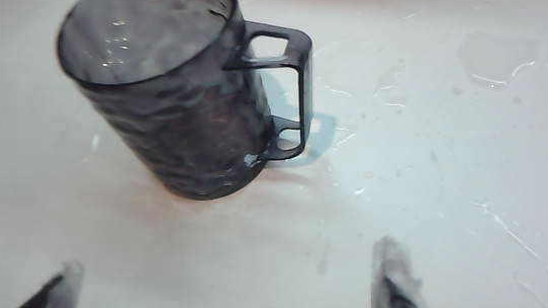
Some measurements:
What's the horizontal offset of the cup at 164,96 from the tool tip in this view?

left 3.1 cm

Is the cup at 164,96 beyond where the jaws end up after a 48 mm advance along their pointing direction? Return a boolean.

true

